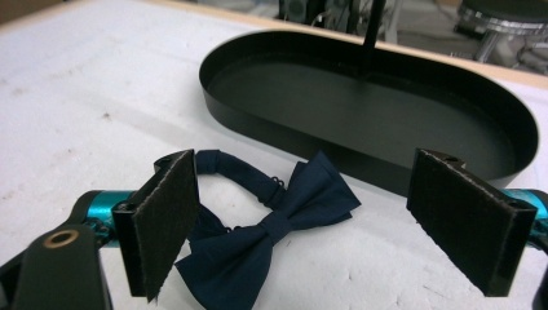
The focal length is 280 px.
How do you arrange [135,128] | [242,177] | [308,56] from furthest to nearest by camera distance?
1. [308,56]
2. [135,128]
3. [242,177]

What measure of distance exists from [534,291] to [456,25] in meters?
2.163

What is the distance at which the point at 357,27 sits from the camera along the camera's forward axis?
5.817ft

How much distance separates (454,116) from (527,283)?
153 millimetres

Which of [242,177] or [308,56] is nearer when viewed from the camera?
[242,177]

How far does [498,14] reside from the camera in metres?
0.955

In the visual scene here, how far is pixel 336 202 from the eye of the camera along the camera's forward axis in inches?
7.50

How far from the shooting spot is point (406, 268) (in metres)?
0.173

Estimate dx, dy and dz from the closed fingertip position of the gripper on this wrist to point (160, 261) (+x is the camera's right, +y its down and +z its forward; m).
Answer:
(-0.039, 0.022, -0.038)

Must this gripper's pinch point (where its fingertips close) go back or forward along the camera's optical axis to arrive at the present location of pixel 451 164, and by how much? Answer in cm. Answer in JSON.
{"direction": "back", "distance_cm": 2.9}

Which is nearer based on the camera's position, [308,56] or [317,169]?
[317,169]

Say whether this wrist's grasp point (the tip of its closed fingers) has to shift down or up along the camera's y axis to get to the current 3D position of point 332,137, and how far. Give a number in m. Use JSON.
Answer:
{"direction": "up", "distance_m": 0.022}

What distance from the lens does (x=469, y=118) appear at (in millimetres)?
265

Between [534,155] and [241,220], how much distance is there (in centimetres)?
20.9

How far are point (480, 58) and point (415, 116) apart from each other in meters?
1.216

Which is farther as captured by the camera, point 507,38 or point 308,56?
point 507,38

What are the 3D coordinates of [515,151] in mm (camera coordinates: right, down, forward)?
(197, -2, 227)

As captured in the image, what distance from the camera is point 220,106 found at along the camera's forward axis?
0.245m

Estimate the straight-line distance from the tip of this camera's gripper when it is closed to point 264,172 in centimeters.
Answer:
11.6

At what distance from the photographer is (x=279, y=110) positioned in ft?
0.914

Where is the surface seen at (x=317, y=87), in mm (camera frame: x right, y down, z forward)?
(47, -73, 305)

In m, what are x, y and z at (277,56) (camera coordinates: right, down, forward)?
(0.004, -0.121, 0.344)

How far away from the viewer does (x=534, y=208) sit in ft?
0.200

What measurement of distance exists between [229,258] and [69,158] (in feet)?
0.591

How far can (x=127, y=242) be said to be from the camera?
64 mm

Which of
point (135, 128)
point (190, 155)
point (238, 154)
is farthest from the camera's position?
point (135, 128)
